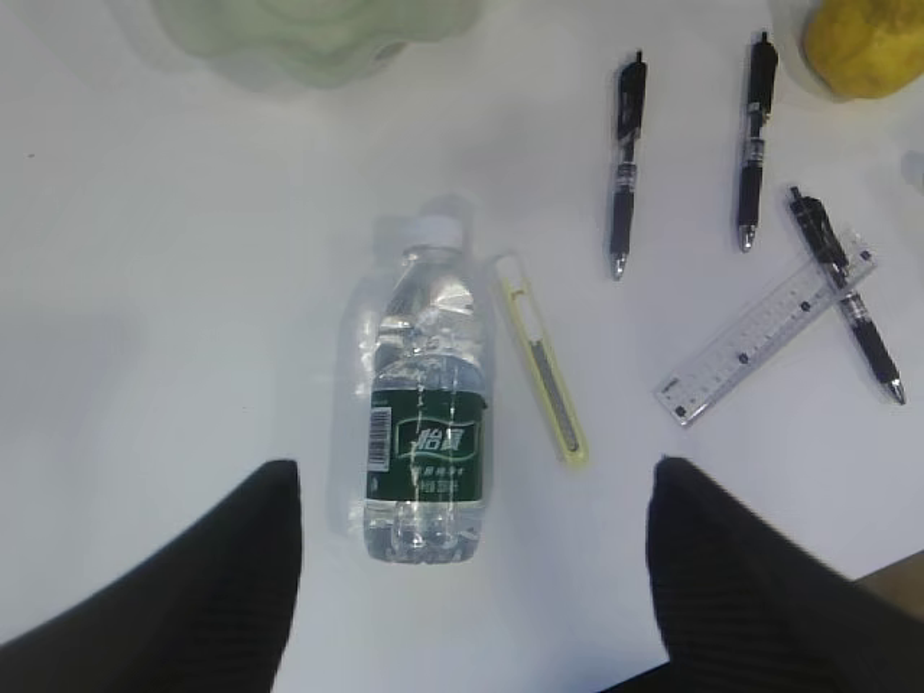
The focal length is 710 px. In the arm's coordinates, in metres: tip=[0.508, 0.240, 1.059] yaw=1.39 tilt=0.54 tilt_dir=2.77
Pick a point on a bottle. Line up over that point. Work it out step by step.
Bottle: at (425, 477)
Where the gripper would land: (413, 463)
Offset right in the picture ≈ 0.005 m
Offset up in the picture ≈ -0.007 m
Picture right, in the arm's axes = (cos(yaw), sin(yaw)) = (cos(1.39), sin(1.39)) = (0.180, 0.984)
Picture up, in the arm's axes = (-sin(yaw), cos(yaw)) = (-0.984, 0.180)
Move = offset right × picture right + offset up × picture up = 0.005 × (0.180, 0.984) + (-0.007) × (-0.984, 0.180) = (0.008, 0.004) m
New position = tip + move = (0.508, 0.240) + (0.008, 0.004) = (0.516, 0.244) m
Distance to move = √(0.008² + 0.004²) = 0.009 m
Already lined up (within 0.02 m)? 0.009 < 0.02, so yes
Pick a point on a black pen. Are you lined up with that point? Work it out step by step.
Black pen: at (765, 58)
Where the gripper would land: (413, 463)
Offset right in the picture ≈ 0.220 m
Offset up in the picture ≈ 0.253 m
Picture right, in the arm's axes = (cos(yaw), sin(yaw)) = (cos(1.39), sin(1.39)) = (0.180, 0.984)
Picture up, in the arm's axes = (-sin(yaw), cos(yaw)) = (-0.984, 0.180)
Move = offset right × picture right + offset up × picture up = 0.220 × (0.180, 0.984) + 0.253 × (-0.984, 0.180) = (-0.209, 0.262) m
New position = tip + move = (0.508, 0.240) + (-0.209, 0.262) = (0.299, 0.502) m
Distance to move = √((-0.209)² + 0.262²) = 0.335 m
Lined up (within 0.02 m)? 0.335 ≥ 0.02, so no
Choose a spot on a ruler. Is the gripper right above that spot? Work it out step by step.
Ruler: at (695, 386)
Where the gripper would land: (413, 463)
Offset right in the picture ≈ 0.169 m
Offset up in the picture ≈ 0.044 m
Picture right, in the arm's axes = (cos(yaw), sin(yaw)) = (cos(1.39), sin(1.39)) = (0.180, 0.984)
Picture up, in the arm's axes = (-sin(yaw), cos(yaw)) = (-0.984, 0.180)
Move = offset right × picture right + offset up × picture up = 0.169 × (0.180, 0.984) + 0.044 × (-0.984, 0.180) = (-0.013, 0.174) m
New position = tip + move = (0.508, 0.240) + (-0.013, 0.174) = (0.495, 0.414) m
Distance to move = √((-0.013)² + 0.174²) = 0.174 m
Lined up (within 0.02 m)? 0.174 ≥ 0.02, so no
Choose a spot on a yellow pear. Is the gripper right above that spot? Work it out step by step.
Yellow pear: at (864, 44)
Where the gripper would land: (413, 463)
Offset right in the picture ≈ 0.258 m
Offset up in the picture ≈ 0.241 m
Picture right, in the arm's axes = (cos(yaw), sin(yaw)) = (cos(1.39), sin(1.39)) = (0.180, 0.984)
Picture up, in the arm's axes = (-sin(yaw), cos(yaw)) = (-0.984, 0.180)
Move = offset right × picture right + offset up × picture up = 0.258 × (0.180, 0.984) + 0.241 × (-0.984, 0.180) = (-0.191, 0.297) m
New position = tip + move = (0.508, 0.240) + (-0.191, 0.297) = (0.317, 0.537) m
Distance to move = √((-0.191)² + 0.297²) = 0.353 m
Lined up (within 0.02 m)? 0.353 ≥ 0.02, so no
